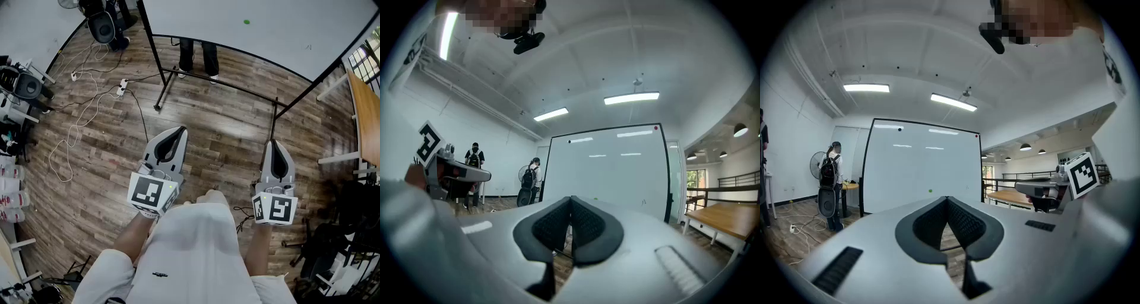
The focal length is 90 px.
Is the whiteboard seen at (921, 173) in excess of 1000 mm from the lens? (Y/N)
N.
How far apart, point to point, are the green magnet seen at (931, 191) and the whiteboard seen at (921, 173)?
~182 mm.
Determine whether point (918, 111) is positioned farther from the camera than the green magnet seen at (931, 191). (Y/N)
Y.
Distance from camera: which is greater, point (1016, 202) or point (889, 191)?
Point (1016, 202).
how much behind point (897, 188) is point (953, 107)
~2245 mm.
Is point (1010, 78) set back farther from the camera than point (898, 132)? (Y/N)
Y.
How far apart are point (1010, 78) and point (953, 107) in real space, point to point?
~1979 mm.
